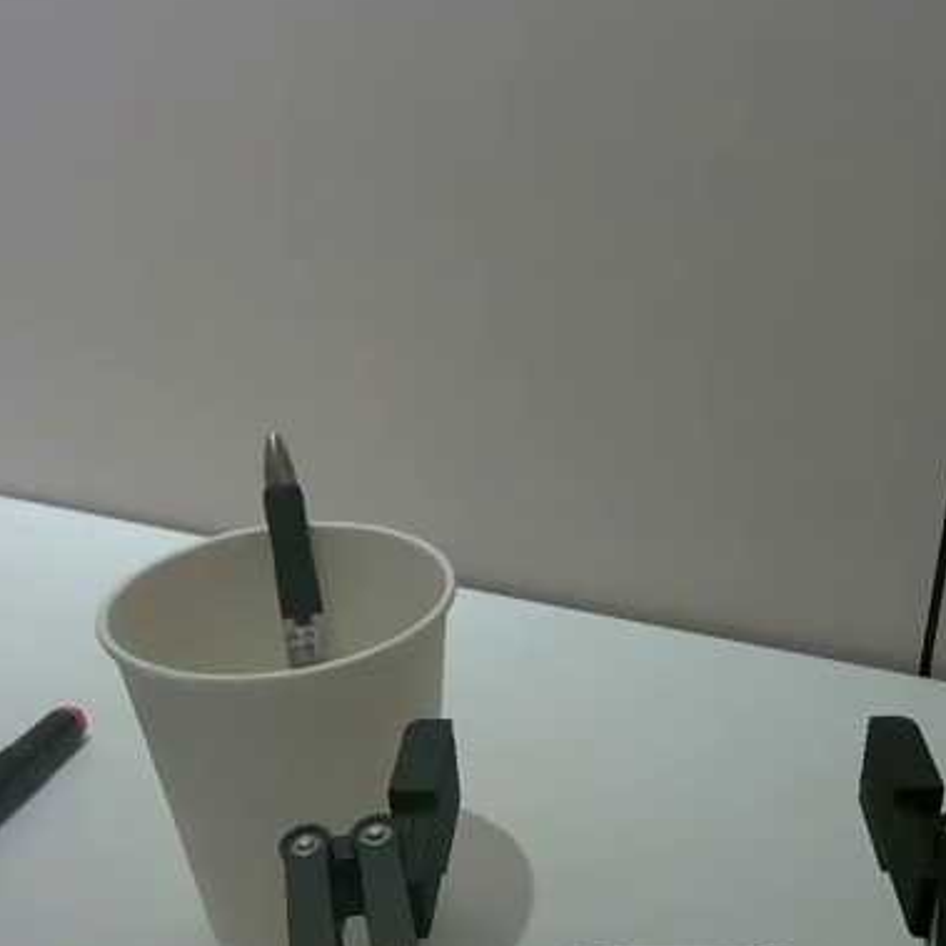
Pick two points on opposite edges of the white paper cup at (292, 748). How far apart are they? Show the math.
Physical size ≈ 7.1 cm
Endpoints: (169, 797), (441, 691)
Apparent size = √((441 - 169)² + (797 - 691)²) = 292 px
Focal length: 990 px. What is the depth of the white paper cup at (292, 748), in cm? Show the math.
Distance = focal length · physical size / apparent size = 990 · 7.1 / 292 = 24.1 cm
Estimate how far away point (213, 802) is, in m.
0.234
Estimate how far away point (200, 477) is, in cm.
55.1
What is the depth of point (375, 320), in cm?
47.0
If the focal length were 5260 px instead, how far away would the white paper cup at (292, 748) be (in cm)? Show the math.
Distance = focal length · physical size / apparent size = 5260 · 7.1 / 292 = 127.9 cm
